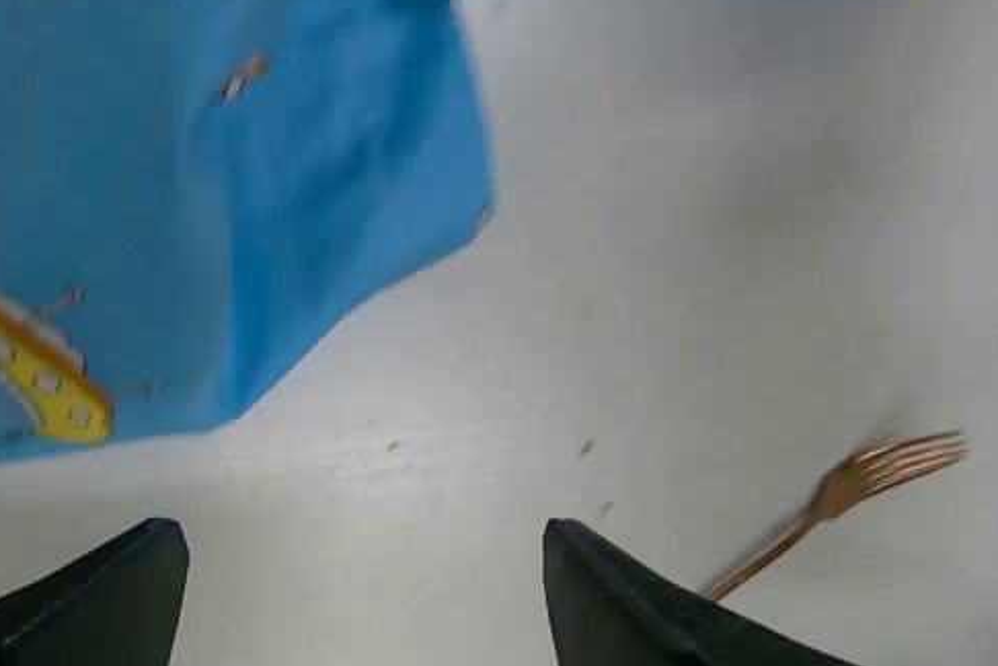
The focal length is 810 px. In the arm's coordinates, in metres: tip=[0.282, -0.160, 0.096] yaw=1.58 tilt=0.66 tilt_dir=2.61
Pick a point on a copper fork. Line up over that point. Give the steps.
Copper fork: at (869, 471)
Where the gripper would land: (253, 411)
Offset right in the image ~ 0.261 m
Offset up in the image ~ -0.059 m
Image right, in the arm's axes = (cos(yaw), sin(yaw)) = (cos(1.58), sin(1.58)) = (-0.009, 1.000)
Image up, in the arm's axes = (-sin(yaw), cos(yaw)) = (-1.000, -0.009)
Move = offset right * image right + offset up * image up = 0.261 * (-0.009, 1.000) + (-0.059) * (-1.000, -0.009) = (0.057, 0.262) m
Target = tip + move = (0.282, -0.160) + (0.057, 0.262) = (0.339, 0.102) m
Length of the move = sqrt(0.057**2 + 0.262**2) = 0.268 m
Lined up before the move (within 0.02 m)? 0.268 >= 0.02, so no
